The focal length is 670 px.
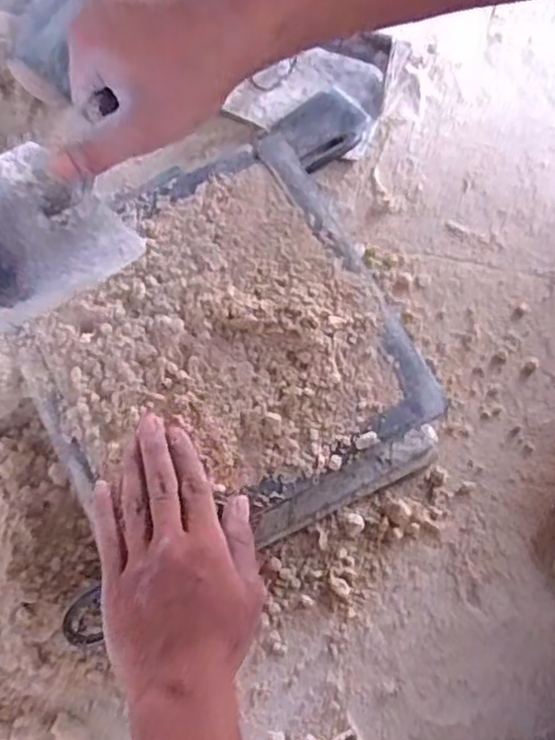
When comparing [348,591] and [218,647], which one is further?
[348,591]

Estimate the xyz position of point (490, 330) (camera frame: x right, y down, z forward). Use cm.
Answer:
(18.5, -3.3, 58.1)

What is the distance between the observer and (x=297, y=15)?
1.115ft

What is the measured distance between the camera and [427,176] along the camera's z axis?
0.634 m

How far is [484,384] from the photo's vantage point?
564 mm

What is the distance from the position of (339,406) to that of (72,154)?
0.212 metres

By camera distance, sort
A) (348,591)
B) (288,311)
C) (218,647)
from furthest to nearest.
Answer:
(348,591) > (288,311) > (218,647)

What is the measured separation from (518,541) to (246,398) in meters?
0.254

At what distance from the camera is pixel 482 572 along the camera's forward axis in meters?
0.505

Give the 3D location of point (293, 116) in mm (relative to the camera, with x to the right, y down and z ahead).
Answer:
(15, -225, 638)

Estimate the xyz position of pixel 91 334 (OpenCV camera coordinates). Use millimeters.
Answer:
(-125, -22, 462)

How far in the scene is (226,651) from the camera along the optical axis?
0.349m

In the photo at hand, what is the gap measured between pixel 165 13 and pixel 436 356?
332mm

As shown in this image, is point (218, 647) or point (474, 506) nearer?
point (218, 647)

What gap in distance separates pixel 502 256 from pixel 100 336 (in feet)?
1.176

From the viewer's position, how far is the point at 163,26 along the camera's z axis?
1.171ft

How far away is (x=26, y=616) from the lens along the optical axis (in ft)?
1.561

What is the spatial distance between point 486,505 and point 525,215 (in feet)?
0.883

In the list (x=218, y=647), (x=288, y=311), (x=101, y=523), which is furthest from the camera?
(x=288, y=311)

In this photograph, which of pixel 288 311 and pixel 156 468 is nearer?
pixel 156 468

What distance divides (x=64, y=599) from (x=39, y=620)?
0.074 ft

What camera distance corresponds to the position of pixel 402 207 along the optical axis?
626 millimetres

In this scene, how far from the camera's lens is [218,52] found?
1.166 ft
